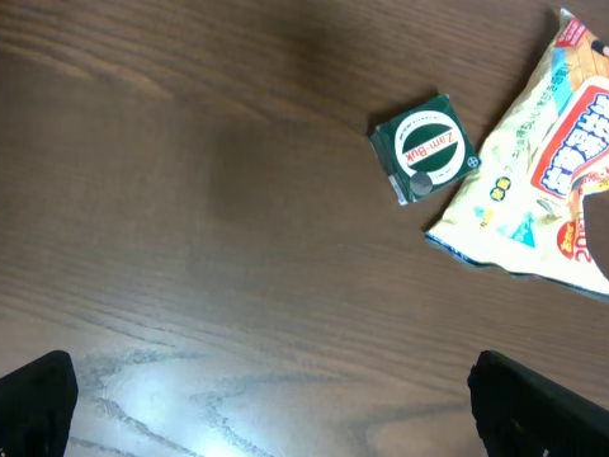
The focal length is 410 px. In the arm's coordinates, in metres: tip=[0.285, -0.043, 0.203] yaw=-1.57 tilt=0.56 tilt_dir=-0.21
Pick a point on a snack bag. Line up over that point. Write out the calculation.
Snack bag: at (584, 131)
Spot straight below the gripper: (230, 300)
Gap right in the picture ≈ 0.240 m
Gap up in the picture ≈ 0.121 m
Picture right, in the arm's axes = (cos(yaw), sin(yaw)) = (cos(-1.57), sin(-1.57)) = (0.001, -1.000)
Picture up, in the arm's axes = (-sin(yaw), cos(yaw)) = (1.000, 0.001)
Move = gap right × picture right + gap up × picture up = 0.240 × (0.001, -1.000) + 0.121 × (1.000, 0.001) = (0.121, -0.240) m
Target = tip + move = (0.285, -0.043) + (0.121, -0.240) = (0.406, -0.283) m
Length of the move = √(0.121² + (-0.240)²) = 0.269 m
Lined up before the move (within 0.02 m)? 0.269 ≥ 0.02, so no
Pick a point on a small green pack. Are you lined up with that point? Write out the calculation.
Small green pack: at (423, 145)
Spot straight below the gripper: (230, 300)
Gap right in the picture ≈ 0.139 m
Gap up in the picture ≈ 0.116 m
Picture right, in the arm's axes = (cos(yaw), sin(yaw)) = (cos(-1.57), sin(-1.57)) = (0.001, -1.000)
Picture up, in the arm's axes = (-sin(yaw), cos(yaw)) = (1.000, 0.001)
Move = gap right × picture right + gap up × picture up = 0.139 × (0.001, -1.000) + 0.116 × (1.000, 0.001) = (0.116, -0.139) m
Target = tip + move = (0.285, -0.043) + (0.116, -0.139) = (0.401, -0.182) m
Length of the move = √(0.116² + (-0.139)²) = 0.181 m
Lined up (within 0.02 m)? 0.181 ≥ 0.02, so no
